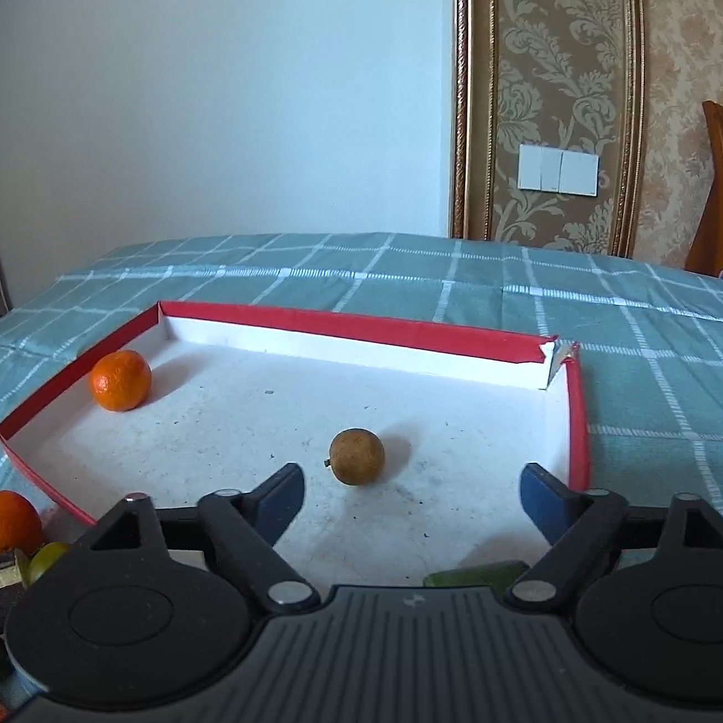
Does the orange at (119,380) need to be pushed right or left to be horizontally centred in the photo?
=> right
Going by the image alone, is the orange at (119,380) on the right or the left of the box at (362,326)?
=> left
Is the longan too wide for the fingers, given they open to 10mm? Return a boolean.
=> true
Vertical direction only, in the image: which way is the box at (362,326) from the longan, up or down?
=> up
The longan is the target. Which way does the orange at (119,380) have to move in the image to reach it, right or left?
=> right
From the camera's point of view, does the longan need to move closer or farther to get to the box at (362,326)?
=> farther
